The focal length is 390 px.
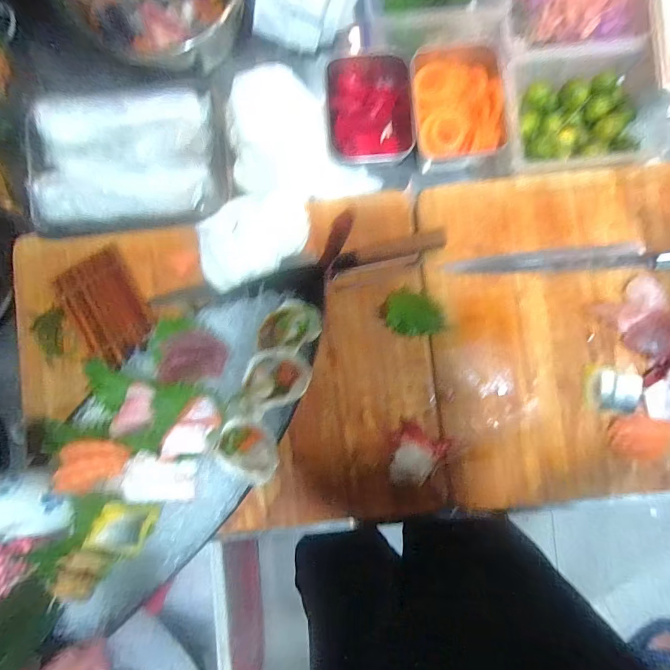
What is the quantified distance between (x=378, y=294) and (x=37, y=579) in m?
0.445

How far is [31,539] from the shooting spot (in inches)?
13.90

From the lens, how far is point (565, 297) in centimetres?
45.0

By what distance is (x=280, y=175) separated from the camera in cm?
49.4

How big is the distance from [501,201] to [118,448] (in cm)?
49.2

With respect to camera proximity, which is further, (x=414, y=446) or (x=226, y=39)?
(x=226, y=39)

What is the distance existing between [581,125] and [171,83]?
50.3cm

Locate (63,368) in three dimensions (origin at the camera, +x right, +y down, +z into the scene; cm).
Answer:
(-32.6, 4.0, 46.6)

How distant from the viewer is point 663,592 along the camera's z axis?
3.890 feet

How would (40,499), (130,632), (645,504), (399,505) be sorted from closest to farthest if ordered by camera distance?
(40,499) → (399,505) → (130,632) → (645,504)

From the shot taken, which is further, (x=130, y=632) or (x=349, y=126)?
(x=130, y=632)

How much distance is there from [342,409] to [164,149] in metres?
0.370

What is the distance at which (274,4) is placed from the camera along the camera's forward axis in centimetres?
44.0

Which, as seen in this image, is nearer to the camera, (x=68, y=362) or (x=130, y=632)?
(x=68, y=362)

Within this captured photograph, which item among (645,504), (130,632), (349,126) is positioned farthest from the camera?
(645,504)

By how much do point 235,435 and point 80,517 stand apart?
0.552 ft

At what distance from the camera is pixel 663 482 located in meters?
0.436

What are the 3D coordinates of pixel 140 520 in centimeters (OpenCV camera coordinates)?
(-18.9, 18.0, 37.6)

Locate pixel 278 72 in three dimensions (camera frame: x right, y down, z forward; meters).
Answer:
(-0.070, -0.328, 0.484)

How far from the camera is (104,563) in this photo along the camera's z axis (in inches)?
15.05

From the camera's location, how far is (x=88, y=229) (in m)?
0.482

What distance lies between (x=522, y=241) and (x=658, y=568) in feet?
4.496

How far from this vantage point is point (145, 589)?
396 millimetres
